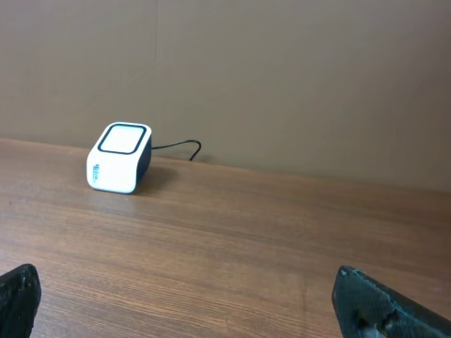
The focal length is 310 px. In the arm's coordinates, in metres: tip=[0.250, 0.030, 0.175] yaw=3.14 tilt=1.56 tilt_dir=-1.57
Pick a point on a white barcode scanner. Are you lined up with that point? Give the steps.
White barcode scanner: at (119, 155)
Going straight down, the gripper lands: below the picture
Offset right in the picture: about -0.110 m
Offset up in the picture: about 0.402 m
Picture right, in the arm's axes = (cos(yaw), sin(yaw)) = (cos(3.14), sin(3.14)) = (-1.000, 0.002)
Picture up, in the arm's axes = (-sin(yaw), cos(yaw)) = (-0.002, -1.000)
Move = offset right * picture right + offset up * picture up = -0.110 * (-1.000, 0.002) + 0.402 * (-0.002, -1.000) = (0.109, -0.402) m
Goal = tip + move = (0.250, 0.030) + (0.109, -0.402) = (0.359, -0.372) m
Distance to move = sqrt(0.109^2 + (-0.402)^2) = 0.417 m
Lined up (within 0.02 m)? 0.417 >= 0.02, so no
